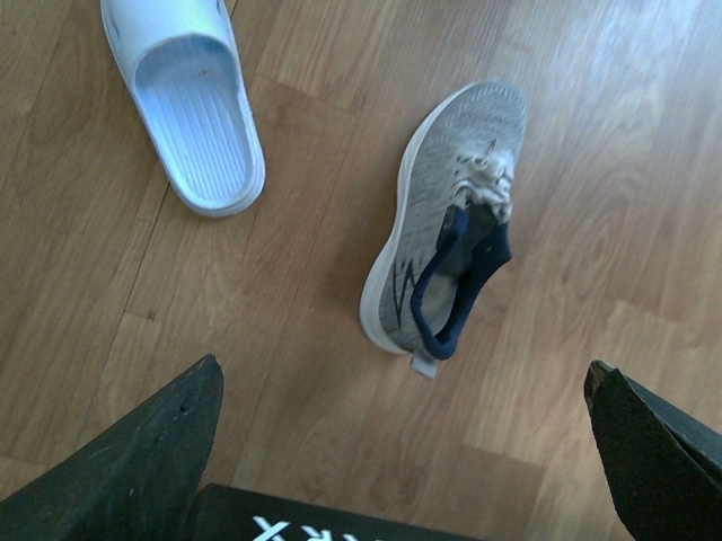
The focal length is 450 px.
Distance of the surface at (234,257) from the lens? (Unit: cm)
40.8
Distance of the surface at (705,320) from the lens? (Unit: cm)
50.2
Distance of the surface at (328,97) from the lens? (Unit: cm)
41.2
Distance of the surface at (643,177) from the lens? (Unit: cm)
47.6
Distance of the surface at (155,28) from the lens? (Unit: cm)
32.7
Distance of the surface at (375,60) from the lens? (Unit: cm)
41.7
